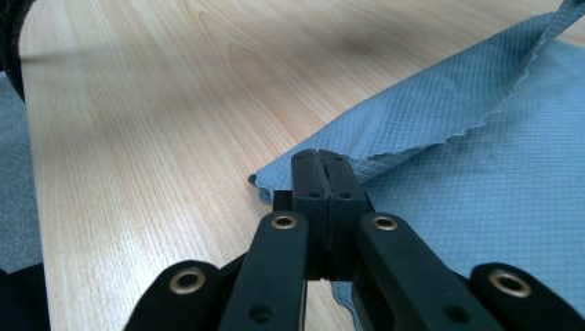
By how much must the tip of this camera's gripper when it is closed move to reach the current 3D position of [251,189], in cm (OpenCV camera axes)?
(-2.9, 0.5, 3.6)

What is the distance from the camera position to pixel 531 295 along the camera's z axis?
0.170 feet

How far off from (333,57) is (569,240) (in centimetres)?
16.6

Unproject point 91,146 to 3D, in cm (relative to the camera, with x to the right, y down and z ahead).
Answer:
(-11.3, -1.0, 16.8)

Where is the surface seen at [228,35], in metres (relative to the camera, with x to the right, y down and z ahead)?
(-0.050, -0.102, 0.234)

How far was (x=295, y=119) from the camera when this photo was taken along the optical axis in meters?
0.177

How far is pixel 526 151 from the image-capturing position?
6.23 inches

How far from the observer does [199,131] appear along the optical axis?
0.173m

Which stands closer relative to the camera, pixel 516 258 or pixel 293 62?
pixel 516 258

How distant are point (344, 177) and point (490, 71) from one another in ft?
0.559

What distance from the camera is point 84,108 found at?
18.7 centimetres

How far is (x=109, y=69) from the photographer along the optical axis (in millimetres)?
210

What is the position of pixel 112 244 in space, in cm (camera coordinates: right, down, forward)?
(-8.0, 3.6, 13.3)

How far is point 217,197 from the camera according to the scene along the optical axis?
146 millimetres

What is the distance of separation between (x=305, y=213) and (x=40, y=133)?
0.184m

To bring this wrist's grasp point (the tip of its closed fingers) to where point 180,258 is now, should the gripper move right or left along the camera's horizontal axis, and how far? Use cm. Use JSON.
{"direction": "left", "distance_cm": 5.7}

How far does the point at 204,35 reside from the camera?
235mm

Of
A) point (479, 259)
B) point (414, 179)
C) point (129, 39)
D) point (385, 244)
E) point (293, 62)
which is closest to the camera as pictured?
point (385, 244)

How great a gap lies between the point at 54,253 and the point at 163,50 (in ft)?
0.511

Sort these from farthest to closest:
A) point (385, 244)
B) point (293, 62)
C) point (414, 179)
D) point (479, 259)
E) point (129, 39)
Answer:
point (129, 39) → point (293, 62) → point (414, 179) → point (479, 259) → point (385, 244)

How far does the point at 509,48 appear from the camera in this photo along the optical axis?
0.665 feet

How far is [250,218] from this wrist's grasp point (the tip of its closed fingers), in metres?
0.043

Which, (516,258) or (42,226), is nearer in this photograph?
(516,258)

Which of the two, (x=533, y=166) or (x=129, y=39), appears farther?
(x=129, y=39)

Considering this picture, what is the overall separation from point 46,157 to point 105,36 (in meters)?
0.123

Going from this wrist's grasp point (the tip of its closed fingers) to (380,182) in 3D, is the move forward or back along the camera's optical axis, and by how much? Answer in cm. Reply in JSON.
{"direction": "forward", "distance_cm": 2.9}

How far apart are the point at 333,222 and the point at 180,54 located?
19.7 cm
